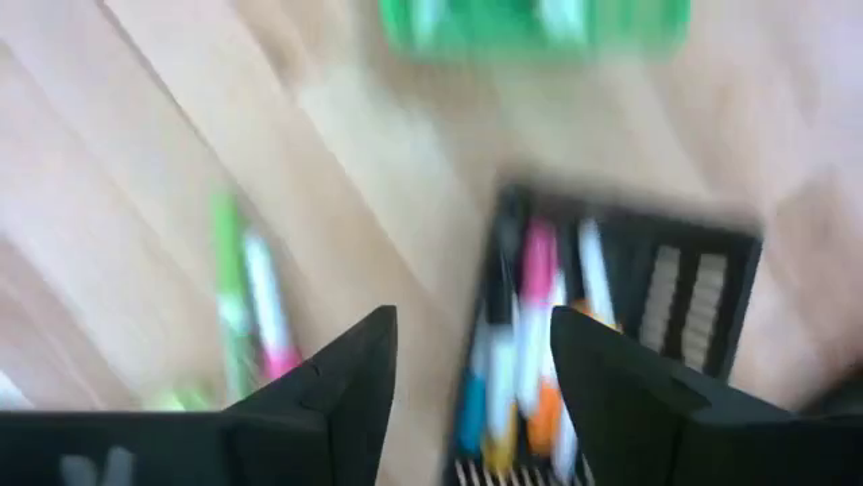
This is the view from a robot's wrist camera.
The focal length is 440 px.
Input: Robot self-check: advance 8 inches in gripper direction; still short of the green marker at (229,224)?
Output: No
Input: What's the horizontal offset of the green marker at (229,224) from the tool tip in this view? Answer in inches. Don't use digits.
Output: Four inches left
